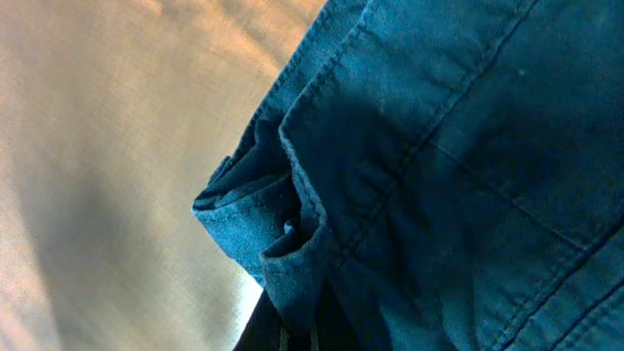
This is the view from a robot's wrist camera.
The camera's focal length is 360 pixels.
Question: Determine whether point 99,46 or point 11,75 is closer to the camera. Answer in JSON.
Answer: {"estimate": "point 99,46"}

Question: Which is nearer in depth, point 139,304 or point 466,262? Answer in JSON.
Answer: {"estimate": "point 466,262"}

Question: Camera-to-point 507,168 range? Measure in cm. No need to be exact. Answer in JSON.
Answer: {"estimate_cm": 11}

Question: depth from camera for point 397,270
Measure in cm. No need to be exact. Answer in JSON.
Answer: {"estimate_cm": 13}

Question: What's the camera depth reading for point 288,282? Measure in cm. No need to be exact. Answer in JSON.
Answer: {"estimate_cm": 7}

Question: If I drew a straight line from point 139,304 to point 11,75, how long would it be? Measure in cm. No need to be exact. Answer in JSON.
Answer: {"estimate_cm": 16}

